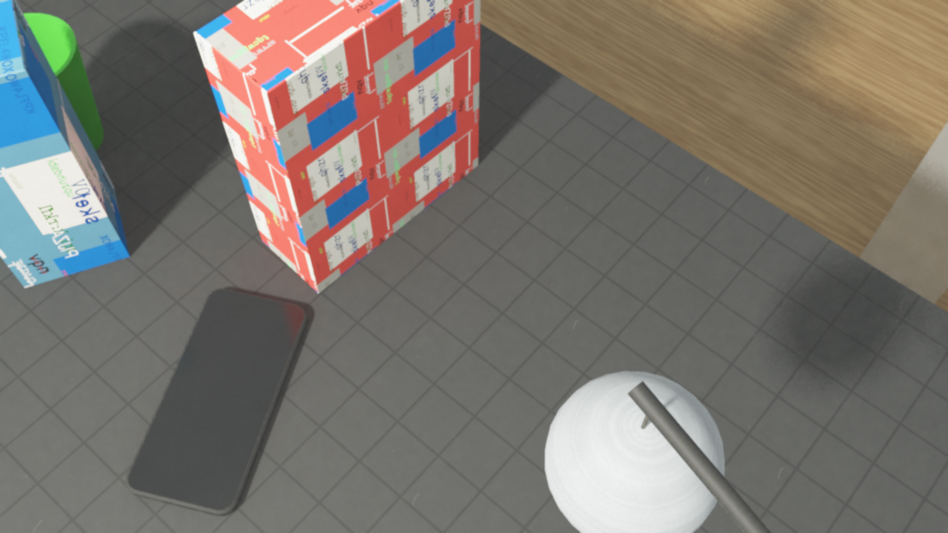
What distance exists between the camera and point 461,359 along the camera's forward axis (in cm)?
65.7

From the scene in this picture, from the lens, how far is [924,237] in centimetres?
152.5

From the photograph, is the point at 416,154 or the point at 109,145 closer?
the point at 416,154

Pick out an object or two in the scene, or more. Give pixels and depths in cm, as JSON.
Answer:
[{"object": "box", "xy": [344, 117], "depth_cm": 57.1}]

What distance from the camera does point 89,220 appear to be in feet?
2.136

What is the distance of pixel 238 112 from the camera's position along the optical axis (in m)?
0.559

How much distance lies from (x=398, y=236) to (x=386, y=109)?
134mm

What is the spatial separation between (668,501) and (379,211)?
0.387 m

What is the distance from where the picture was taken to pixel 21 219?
2.056ft

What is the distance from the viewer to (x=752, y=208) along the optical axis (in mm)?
725

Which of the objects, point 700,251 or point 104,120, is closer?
point 700,251

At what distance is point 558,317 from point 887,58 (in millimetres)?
1583

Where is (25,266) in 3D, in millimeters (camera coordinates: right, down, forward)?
(-311, 0, 665)

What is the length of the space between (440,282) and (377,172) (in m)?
0.099

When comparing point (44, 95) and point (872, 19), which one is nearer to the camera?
point (44, 95)

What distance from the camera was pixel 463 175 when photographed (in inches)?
28.94

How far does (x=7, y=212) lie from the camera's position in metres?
0.616

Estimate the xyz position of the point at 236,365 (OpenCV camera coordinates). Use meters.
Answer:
(-0.159, 0.066, 0.644)
